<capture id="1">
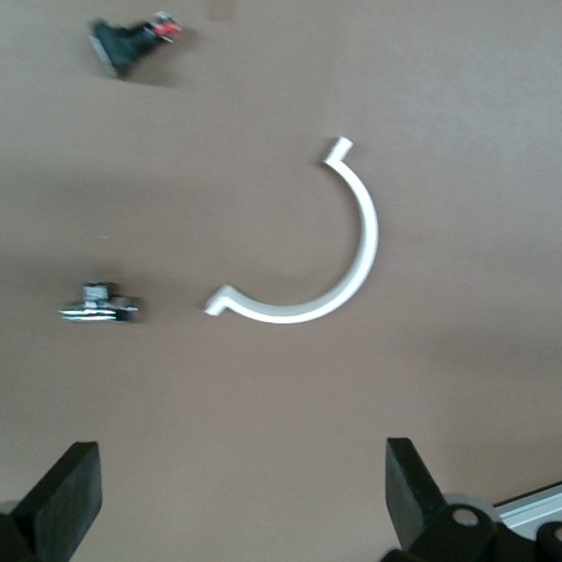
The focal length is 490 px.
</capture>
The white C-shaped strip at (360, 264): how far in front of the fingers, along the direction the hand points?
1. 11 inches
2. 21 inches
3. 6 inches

1

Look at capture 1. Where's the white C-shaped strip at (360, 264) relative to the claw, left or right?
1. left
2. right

2

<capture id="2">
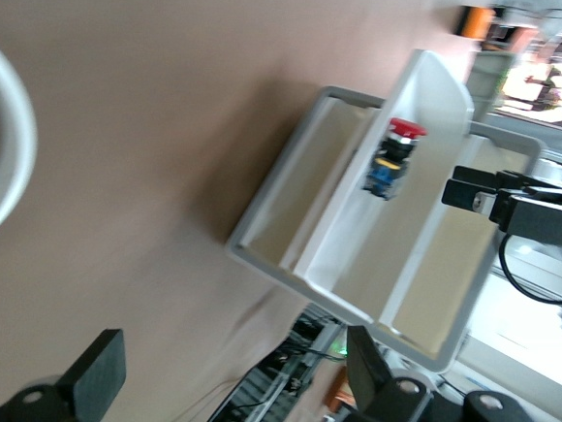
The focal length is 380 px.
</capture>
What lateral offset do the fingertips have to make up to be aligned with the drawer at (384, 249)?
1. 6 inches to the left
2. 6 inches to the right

2

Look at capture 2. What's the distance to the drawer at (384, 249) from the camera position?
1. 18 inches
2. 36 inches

1

